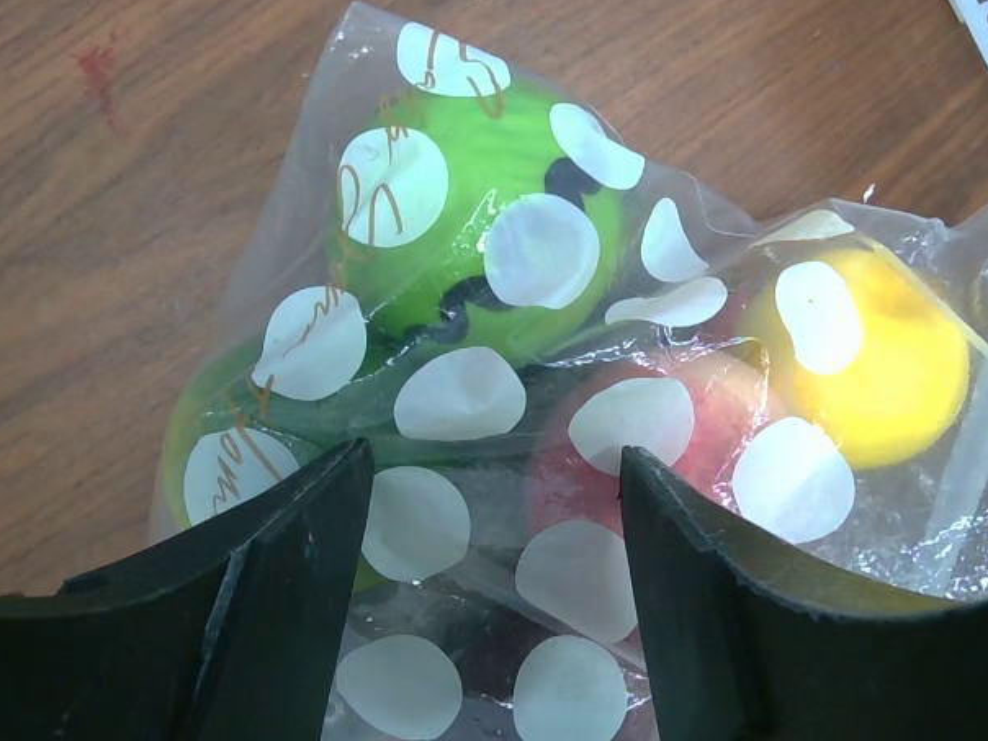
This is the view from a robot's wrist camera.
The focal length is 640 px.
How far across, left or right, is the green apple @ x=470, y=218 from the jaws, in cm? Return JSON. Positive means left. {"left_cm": 0.5}
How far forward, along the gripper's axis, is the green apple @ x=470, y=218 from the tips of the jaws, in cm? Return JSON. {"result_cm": 4.1}
